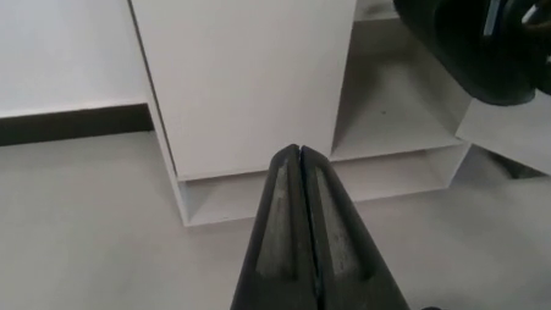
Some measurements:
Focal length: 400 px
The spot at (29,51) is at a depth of 40.8 centimeters.
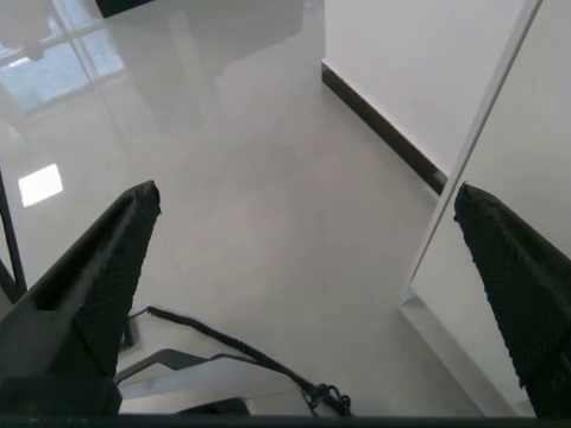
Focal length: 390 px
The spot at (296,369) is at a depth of 45.6 centimeters.
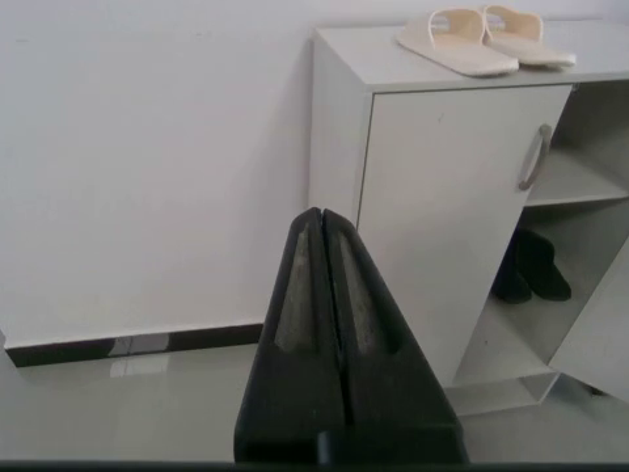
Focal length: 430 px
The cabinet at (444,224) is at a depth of 32.7 centimeters.
